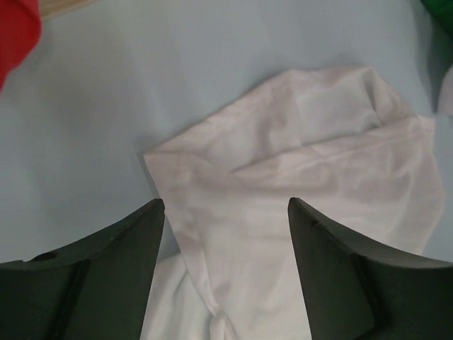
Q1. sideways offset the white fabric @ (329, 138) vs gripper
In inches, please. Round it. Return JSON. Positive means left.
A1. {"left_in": -4}

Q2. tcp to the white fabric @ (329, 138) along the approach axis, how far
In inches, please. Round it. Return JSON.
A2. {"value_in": 4}

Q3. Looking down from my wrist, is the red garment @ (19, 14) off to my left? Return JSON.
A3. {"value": true}

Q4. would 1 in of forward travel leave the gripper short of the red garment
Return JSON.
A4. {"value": true}

